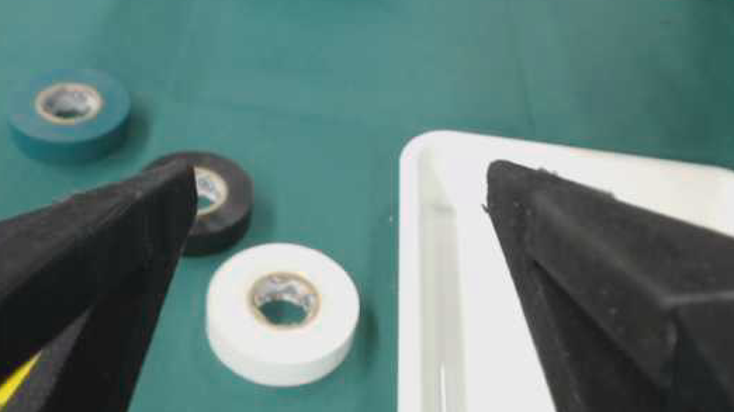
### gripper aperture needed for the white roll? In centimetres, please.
7.6 cm.

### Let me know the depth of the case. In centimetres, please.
47.9 cm.

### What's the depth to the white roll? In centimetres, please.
44.2 cm.

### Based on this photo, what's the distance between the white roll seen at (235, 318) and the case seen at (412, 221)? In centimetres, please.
10.5 cm.

